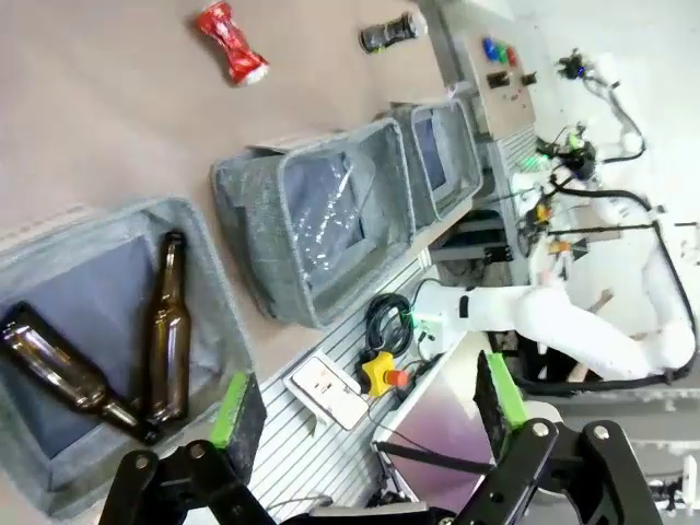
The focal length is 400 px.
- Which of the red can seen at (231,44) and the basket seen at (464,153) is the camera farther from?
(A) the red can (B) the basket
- (B) the basket
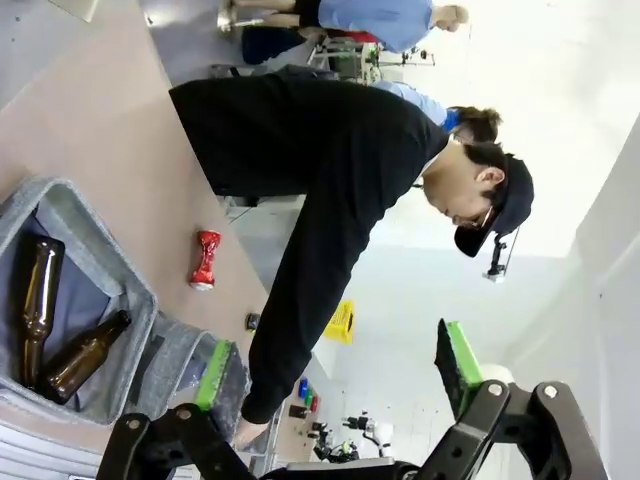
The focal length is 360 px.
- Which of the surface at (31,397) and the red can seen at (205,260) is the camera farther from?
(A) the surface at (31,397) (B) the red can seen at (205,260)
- (B) the red can seen at (205,260)
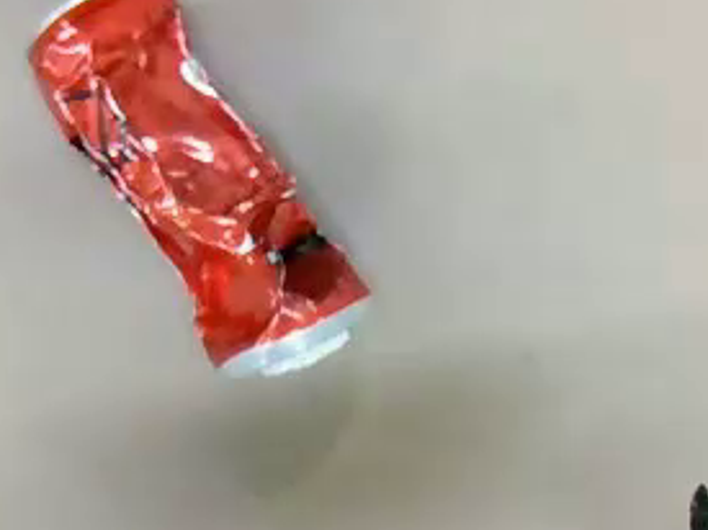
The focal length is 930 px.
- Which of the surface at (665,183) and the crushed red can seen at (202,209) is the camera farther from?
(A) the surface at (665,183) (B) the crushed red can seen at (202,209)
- (A) the surface at (665,183)
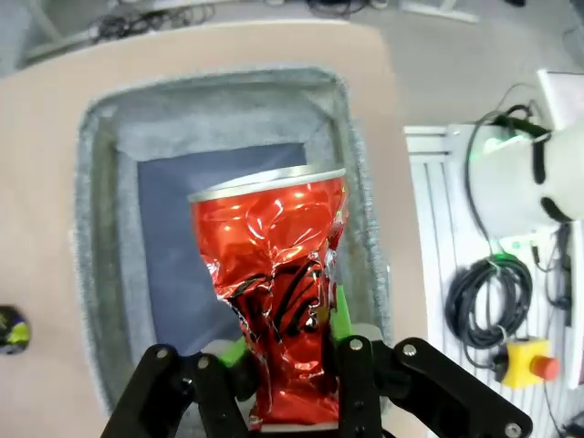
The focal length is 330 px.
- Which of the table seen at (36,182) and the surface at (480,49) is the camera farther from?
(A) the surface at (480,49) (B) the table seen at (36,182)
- (A) the surface at (480,49)
